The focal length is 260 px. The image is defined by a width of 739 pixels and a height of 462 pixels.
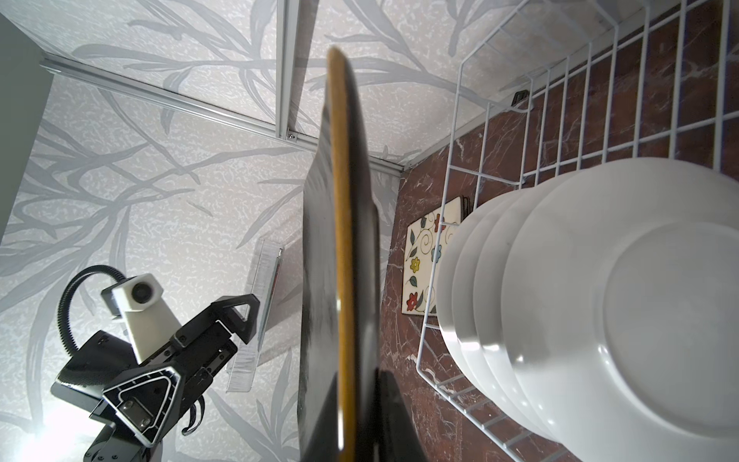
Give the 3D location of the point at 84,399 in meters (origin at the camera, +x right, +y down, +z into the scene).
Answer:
(-0.327, 0.181, 0.284)

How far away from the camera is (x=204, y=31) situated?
1.545ft

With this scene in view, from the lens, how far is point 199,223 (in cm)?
70.7

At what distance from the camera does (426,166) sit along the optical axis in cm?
70.8

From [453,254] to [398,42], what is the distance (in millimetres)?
368

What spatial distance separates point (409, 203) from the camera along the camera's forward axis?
29.86 inches

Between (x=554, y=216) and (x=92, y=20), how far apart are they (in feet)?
2.676

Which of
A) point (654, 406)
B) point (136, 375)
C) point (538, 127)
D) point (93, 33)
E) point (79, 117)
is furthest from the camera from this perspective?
point (79, 117)

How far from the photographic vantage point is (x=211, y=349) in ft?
0.992

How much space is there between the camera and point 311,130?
2.494 ft

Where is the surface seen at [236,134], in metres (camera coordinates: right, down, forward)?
(-0.390, -0.264, 0.751)

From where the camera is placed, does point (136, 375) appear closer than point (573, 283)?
No

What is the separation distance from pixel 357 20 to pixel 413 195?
0.423m

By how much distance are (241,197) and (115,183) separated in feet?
0.981

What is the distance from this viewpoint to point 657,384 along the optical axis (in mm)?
147

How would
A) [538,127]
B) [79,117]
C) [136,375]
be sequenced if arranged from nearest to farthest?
1. [136,375]
2. [538,127]
3. [79,117]

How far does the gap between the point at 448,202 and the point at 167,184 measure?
0.729 meters

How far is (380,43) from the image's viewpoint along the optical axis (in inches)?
17.26

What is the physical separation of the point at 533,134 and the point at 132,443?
2.155 feet

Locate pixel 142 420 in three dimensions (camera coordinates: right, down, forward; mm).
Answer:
(-203, 159, 223)

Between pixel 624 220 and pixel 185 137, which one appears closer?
pixel 624 220

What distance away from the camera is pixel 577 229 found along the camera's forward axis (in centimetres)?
16.8

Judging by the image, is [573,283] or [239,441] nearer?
[573,283]
